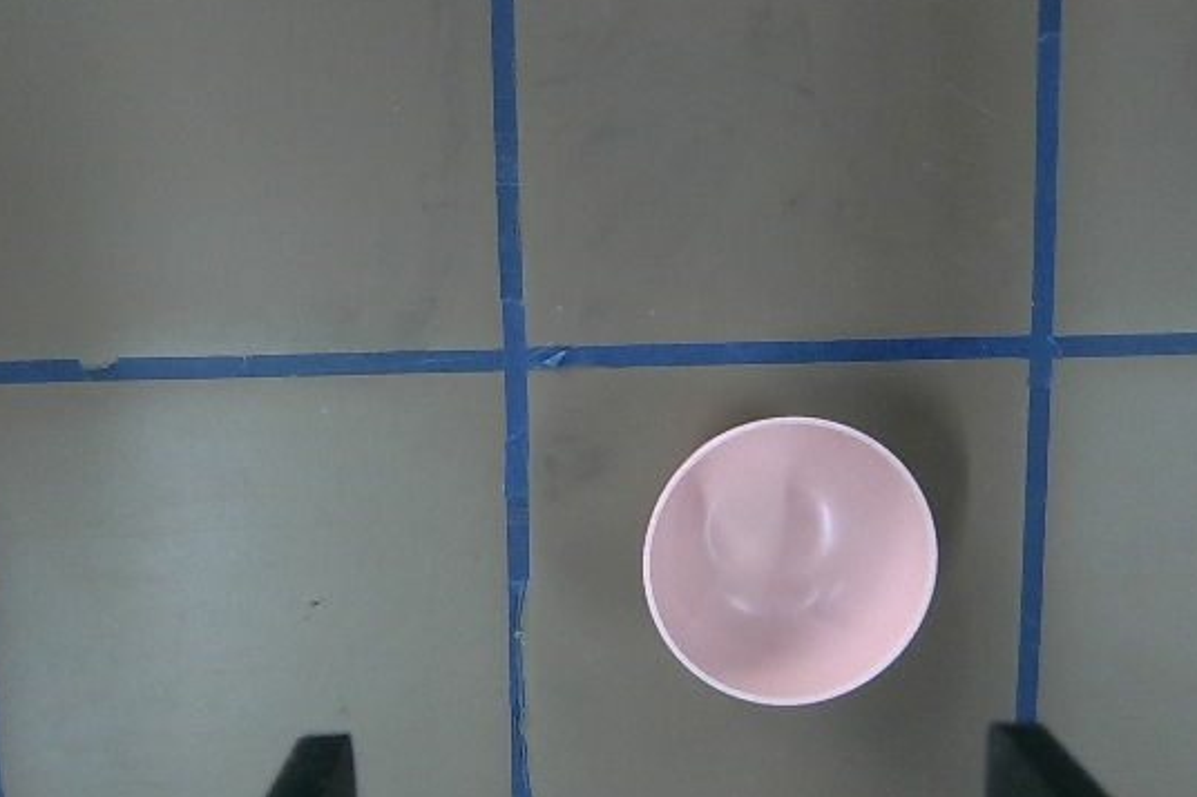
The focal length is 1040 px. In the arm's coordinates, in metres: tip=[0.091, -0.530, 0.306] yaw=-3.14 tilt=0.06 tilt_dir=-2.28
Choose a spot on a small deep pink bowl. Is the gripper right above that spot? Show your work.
Small deep pink bowl: pixel (789, 550)
Where the gripper would land: (593, 471)
Error right in the image ≈ 0.088 m
Error up in the image ≈ -0.038 m
Image right, in the arm's axes = (cos(yaw), sin(yaw)) = (cos(-3.14), sin(-3.14)) = (-1.000, -0.002)
Image up, in the arm's axes = (-sin(yaw), cos(yaw)) = (0.002, -1.000)
Move = error right × image right + error up × image up = 0.088 × (-1.000, -0.002) + (-0.038) × (0.002, -1.000) = (-0.088, 0.038) m
New position = tip + move = (0.091, -0.530) + (-0.088, 0.038) = (0.003, -0.492) m
Length of the move = √((-0.088)² + 0.038²) = 0.096 m
Lined up (within 0.02 m)? 0.096 ≥ 0.02, so no
